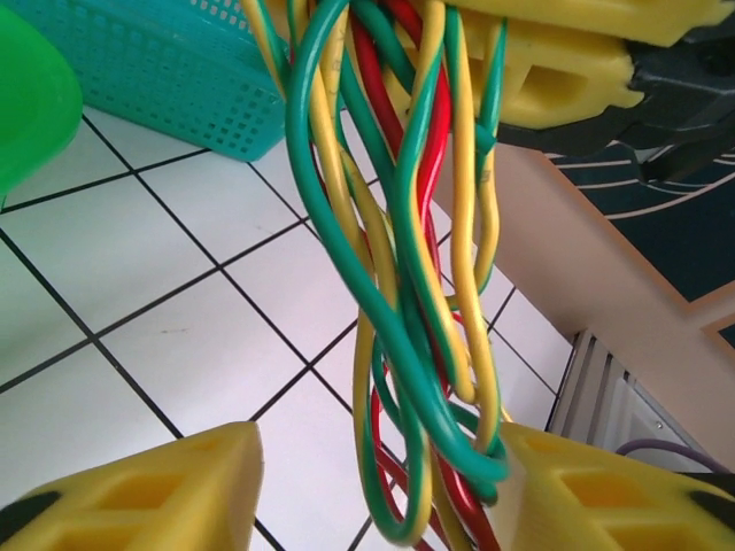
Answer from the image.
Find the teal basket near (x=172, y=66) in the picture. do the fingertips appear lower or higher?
The fingertips are lower in the picture.
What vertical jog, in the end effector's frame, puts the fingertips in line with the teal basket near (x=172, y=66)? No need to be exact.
Move 65 mm up.
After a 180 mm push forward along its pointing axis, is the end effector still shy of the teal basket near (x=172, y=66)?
Yes.
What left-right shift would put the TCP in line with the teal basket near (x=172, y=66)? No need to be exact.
135 mm left, approximately.
